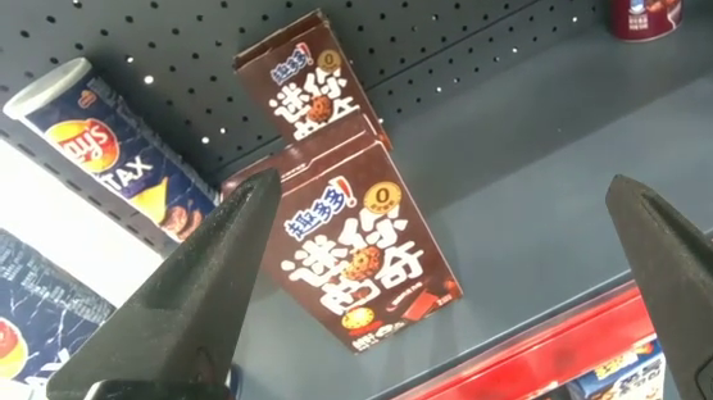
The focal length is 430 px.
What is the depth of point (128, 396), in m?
0.063
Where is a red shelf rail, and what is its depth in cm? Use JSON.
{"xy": [543, 358], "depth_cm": 28.1}
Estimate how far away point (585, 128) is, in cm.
38.7
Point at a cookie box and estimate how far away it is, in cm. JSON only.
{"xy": [354, 260], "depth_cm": 25.4}
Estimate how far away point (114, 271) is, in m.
0.476
